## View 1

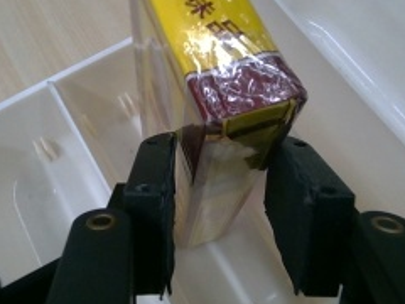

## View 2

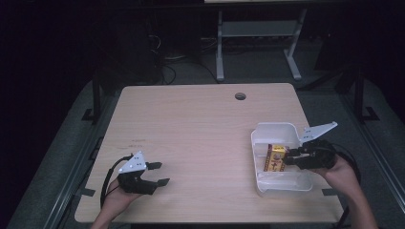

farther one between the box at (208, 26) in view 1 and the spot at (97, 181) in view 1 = the spot at (97, 181) in view 1
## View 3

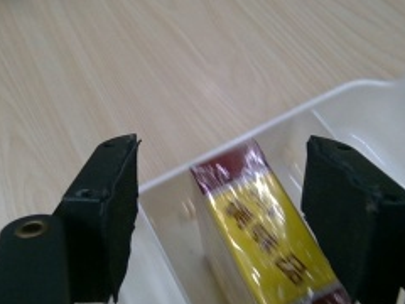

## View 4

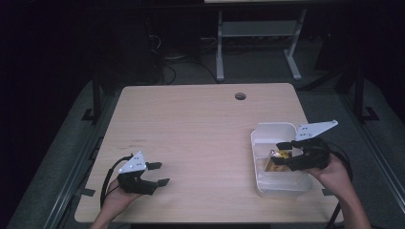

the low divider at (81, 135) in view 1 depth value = 17.8 centimeters
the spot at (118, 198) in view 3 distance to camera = 7.8 centimeters
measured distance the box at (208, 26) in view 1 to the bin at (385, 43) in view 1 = 15.9 centimeters
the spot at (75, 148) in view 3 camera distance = 26.1 centimeters
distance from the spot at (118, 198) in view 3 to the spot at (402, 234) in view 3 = 5.6 centimeters
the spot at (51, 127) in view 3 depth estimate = 26.9 centimeters
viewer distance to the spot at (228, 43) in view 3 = 30.5 centimeters
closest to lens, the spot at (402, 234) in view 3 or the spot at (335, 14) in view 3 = the spot at (402, 234) in view 3
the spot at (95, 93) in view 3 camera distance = 28.3 centimeters
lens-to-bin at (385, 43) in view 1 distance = 19.8 centimeters
